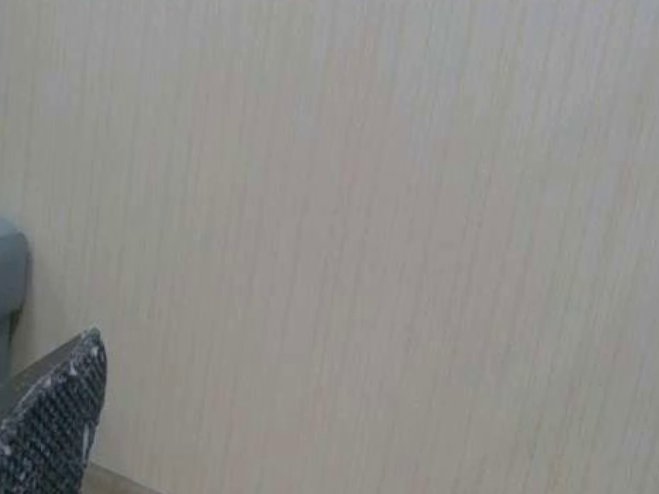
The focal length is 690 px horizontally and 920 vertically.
Query: What is the depth value of point 361,448?
a: 1.05 metres
b: 0.51 metres
c: 4.48 metres
d: 2.17 metres
Result: a
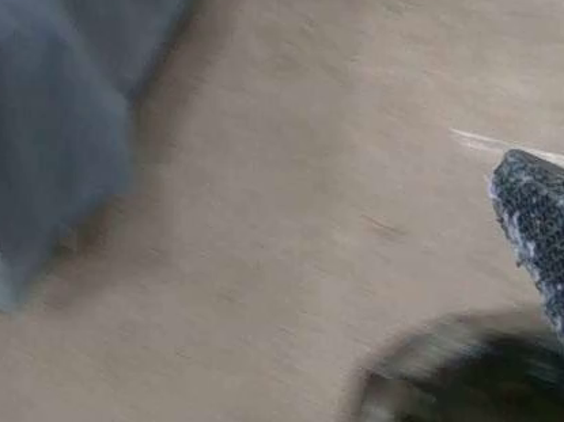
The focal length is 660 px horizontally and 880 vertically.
Query: What is the depth value of point 209,136?
a: 0.28 metres
b: 1.41 metres
c: 0.48 metres
d: 0.83 metres
Result: d
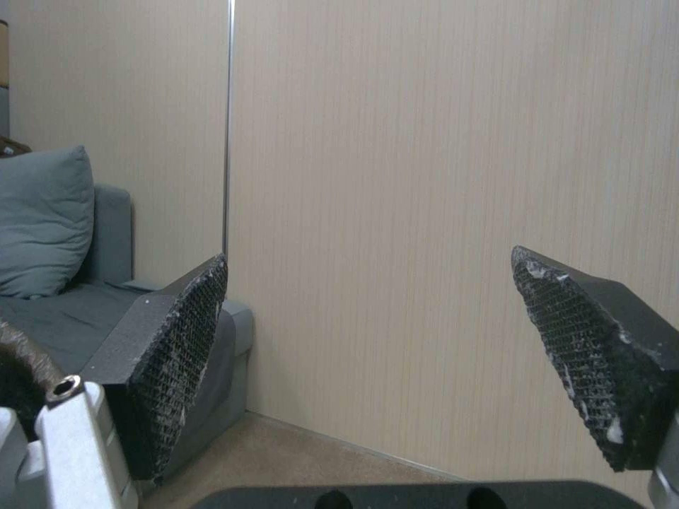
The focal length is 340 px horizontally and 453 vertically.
Query: What is the depth value of point 281,277?
a: 0.51 metres
b: 0.24 metres
c: 2.30 metres
d: 1.09 metres
Result: d
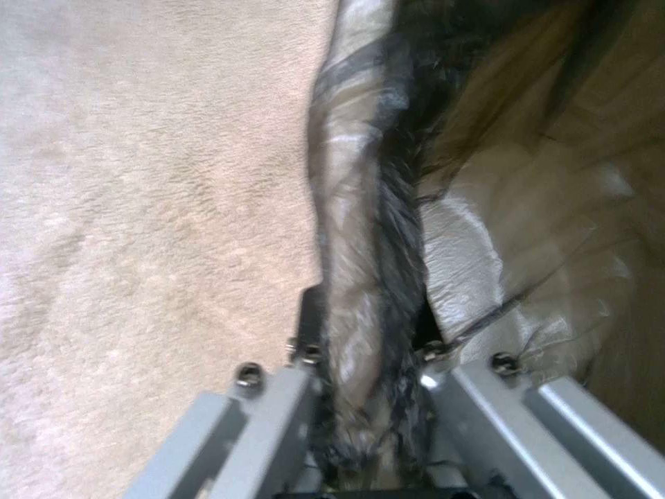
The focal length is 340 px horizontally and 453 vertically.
Query: What is the depth value of point 50,158?
a: 0.53 metres
b: 0.81 metres
c: 0.34 metres
Result: c
